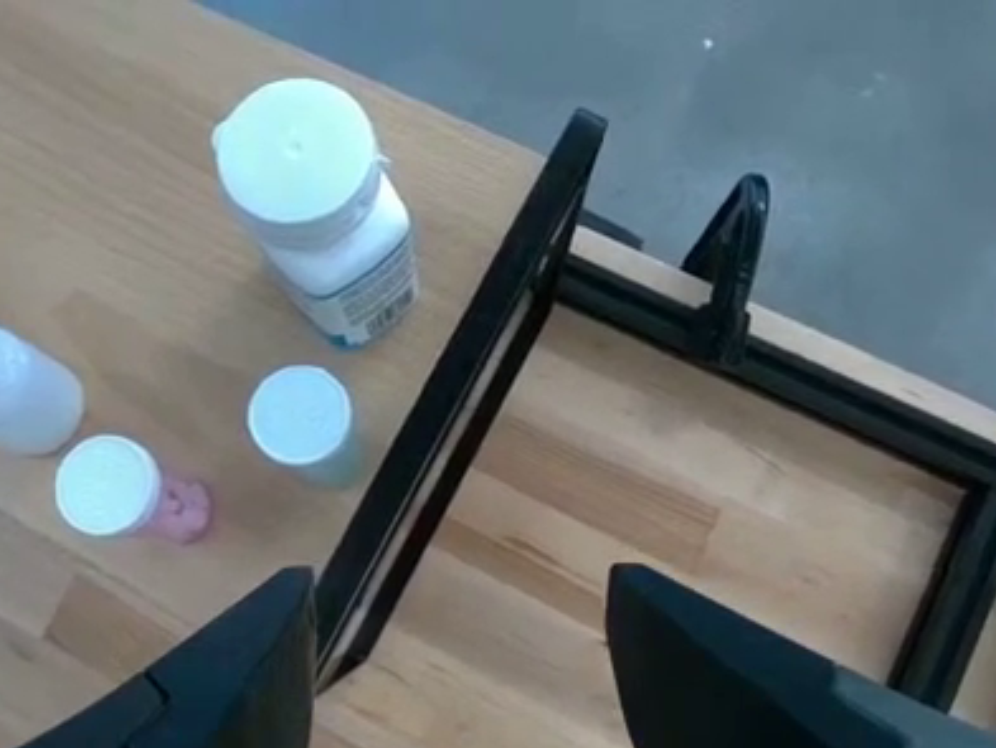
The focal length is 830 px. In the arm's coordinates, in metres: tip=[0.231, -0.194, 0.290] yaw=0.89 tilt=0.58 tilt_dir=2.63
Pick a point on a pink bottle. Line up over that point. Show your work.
Pink bottle: at (122, 498)
Spot straight below the gripper: (489, 624)
Offset right in the image ≈ -0.092 m
Offset up in the image ≈ 0.030 m
Image right, in the arm's axes = (cos(yaw), sin(yaw)) = (cos(0.89), sin(0.89)) = (0.629, 0.777)
Image up, in the arm's axes = (-sin(yaw), cos(yaw)) = (-0.777, 0.629)
Move = offset right * image right + offset up * image up = -0.092 * (0.629, 0.777) + 0.030 * (-0.777, 0.629) = (-0.081, -0.053) m
New position = tip + move = (0.231, -0.194) + (-0.081, -0.053) = (0.150, -0.247) m
Distance to move = sqrt((-0.081)^2 + (-0.053)^2) = 0.097 m
Already lined up (within 0.02 m)? 0.097 >= 0.02, so no
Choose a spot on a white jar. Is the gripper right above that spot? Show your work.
White jar: at (310, 188)
Spot straight below the gripper: (489, 624)
Offset right in the image ≈ -0.039 m
Offset up in the image ≈ 0.101 m
Image right, in the arm's axes = (cos(yaw), sin(yaw)) = (cos(0.89), sin(0.89)) = (0.629, 0.777)
Image up, in the arm's axes = (-sin(yaw), cos(yaw)) = (-0.777, 0.629)
Move = offset right * image right + offset up * image up = -0.039 * (0.629, 0.777) + 0.101 * (-0.777, 0.629) = (-0.103, 0.033) m
New position = tip + move = (0.231, -0.194) + (-0.103, 0.033) = (0.128, -0.161) m
Distance to move = sqrt((-0.103)^2 + 0.033^2) = 0.108 m
Lined up (within 0.02 m)? 0.108 >= 0.02, so no
